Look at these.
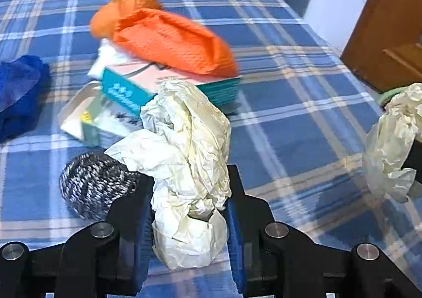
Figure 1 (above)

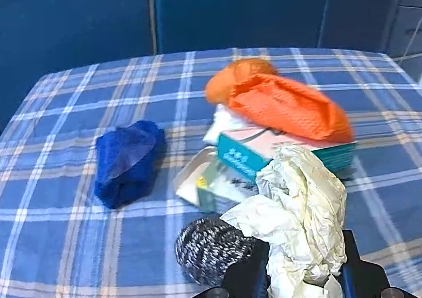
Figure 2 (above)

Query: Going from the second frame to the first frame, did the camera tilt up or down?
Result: Down
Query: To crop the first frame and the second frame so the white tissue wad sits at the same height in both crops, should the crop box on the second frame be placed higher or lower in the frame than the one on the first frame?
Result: Lower
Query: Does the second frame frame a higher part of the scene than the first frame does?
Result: Yes
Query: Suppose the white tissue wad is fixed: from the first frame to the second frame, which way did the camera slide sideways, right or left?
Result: Left
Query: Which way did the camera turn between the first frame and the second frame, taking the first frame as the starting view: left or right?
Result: Left
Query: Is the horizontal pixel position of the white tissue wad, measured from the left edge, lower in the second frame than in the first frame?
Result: No
